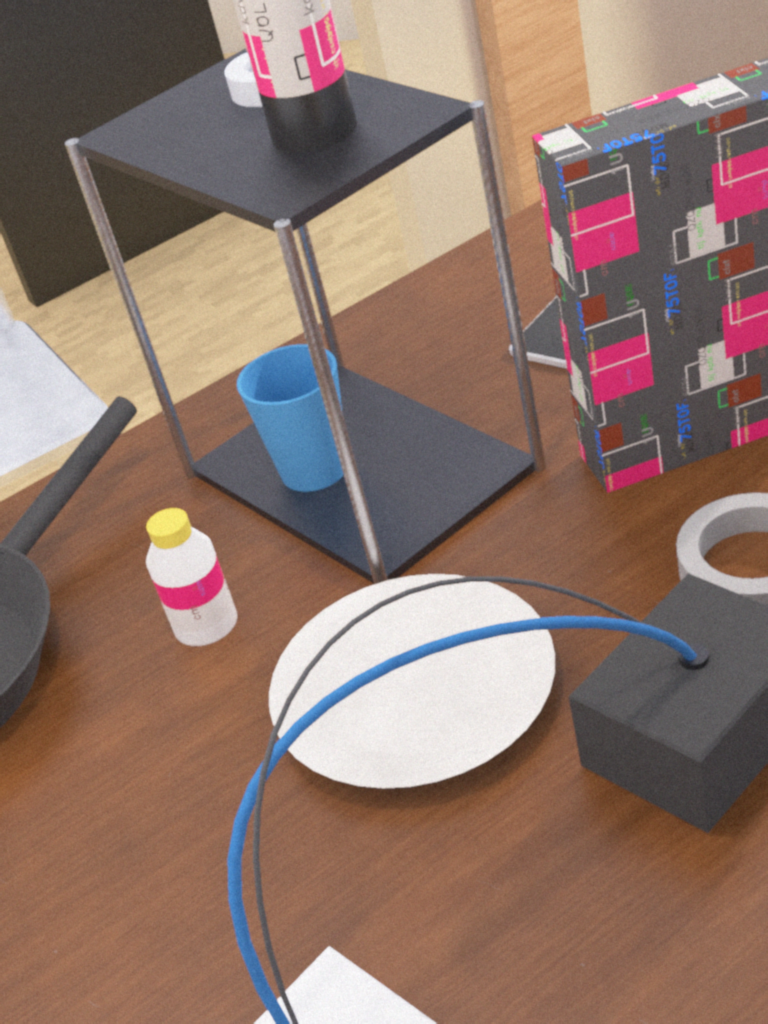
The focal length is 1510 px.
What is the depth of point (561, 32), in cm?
231.8
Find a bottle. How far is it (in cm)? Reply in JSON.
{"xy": [189, 579], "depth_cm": 108.8}
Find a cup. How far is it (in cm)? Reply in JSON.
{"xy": [294, 420], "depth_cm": 117.4}
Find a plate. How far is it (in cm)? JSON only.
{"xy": [421, 698], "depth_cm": 103.6}
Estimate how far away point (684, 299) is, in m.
1.083
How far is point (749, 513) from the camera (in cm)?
109.1
